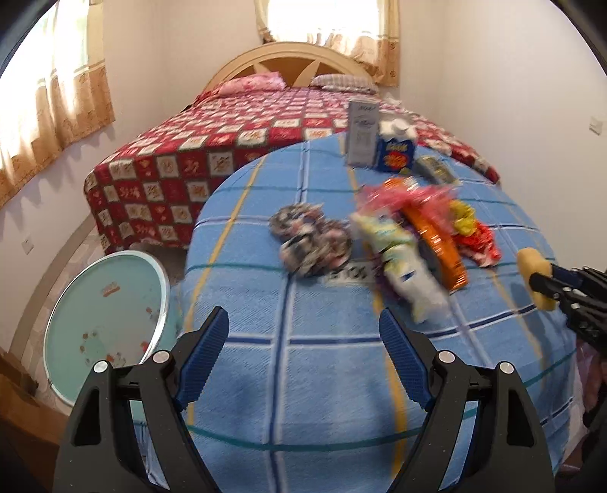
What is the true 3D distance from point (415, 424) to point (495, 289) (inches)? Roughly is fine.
Just about 7 in.

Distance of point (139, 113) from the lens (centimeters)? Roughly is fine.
About 163 cm.

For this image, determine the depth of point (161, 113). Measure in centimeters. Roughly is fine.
Somewhere near 201 cm.

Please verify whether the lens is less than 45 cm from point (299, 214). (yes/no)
Yes.

